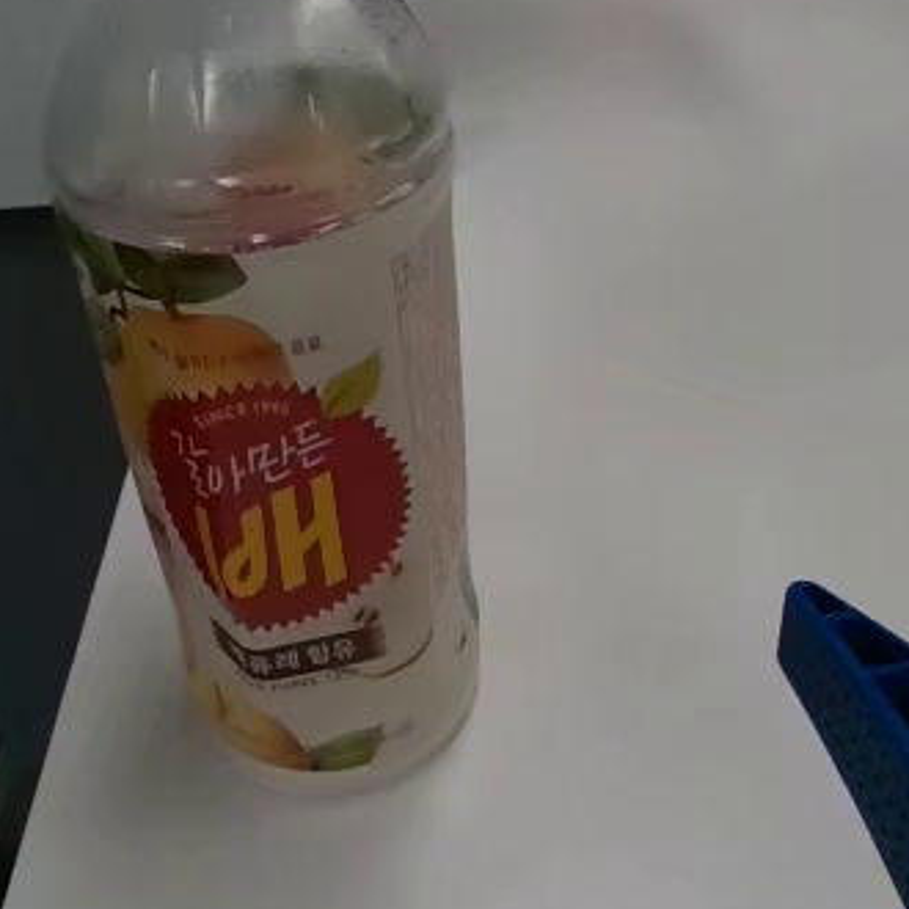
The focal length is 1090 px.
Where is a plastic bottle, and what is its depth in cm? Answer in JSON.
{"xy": [265, 260], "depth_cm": 15.3}
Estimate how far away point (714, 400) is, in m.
0.333
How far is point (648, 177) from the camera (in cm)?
45.4
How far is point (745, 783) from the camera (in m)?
0.228
